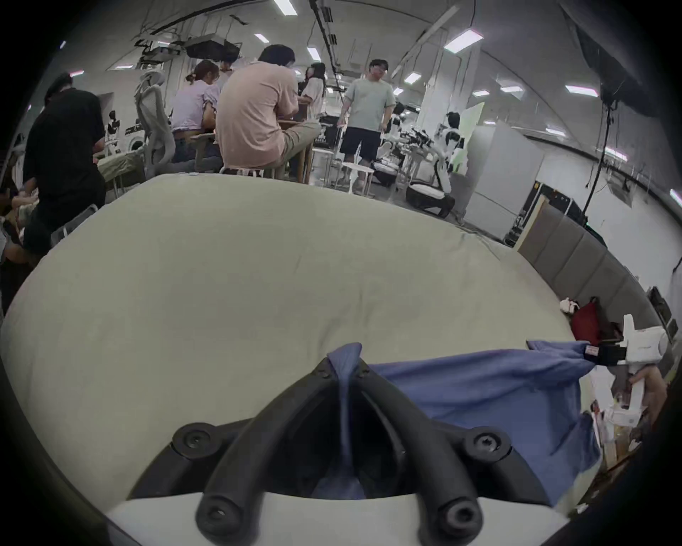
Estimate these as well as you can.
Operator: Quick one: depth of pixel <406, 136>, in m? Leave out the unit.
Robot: 2.650
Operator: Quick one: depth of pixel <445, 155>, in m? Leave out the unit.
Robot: 2.135
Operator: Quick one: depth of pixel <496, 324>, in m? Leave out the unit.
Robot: 0.348
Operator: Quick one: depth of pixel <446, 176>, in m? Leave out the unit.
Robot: 2.413
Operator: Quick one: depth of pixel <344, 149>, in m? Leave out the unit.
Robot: 1.955
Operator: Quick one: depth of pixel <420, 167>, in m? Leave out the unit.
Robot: 3.088
